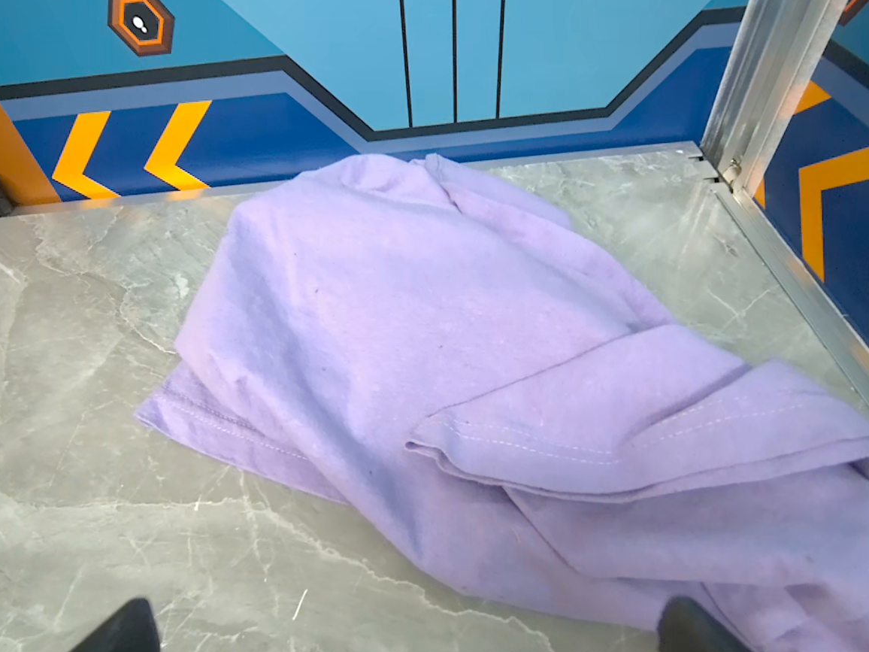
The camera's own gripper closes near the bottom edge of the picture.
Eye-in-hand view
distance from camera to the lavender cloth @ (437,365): 22.4 cm
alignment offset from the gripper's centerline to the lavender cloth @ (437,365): Right: 1.4 cm, down: 2.4 cm
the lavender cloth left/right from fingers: Right: 1.4 cm
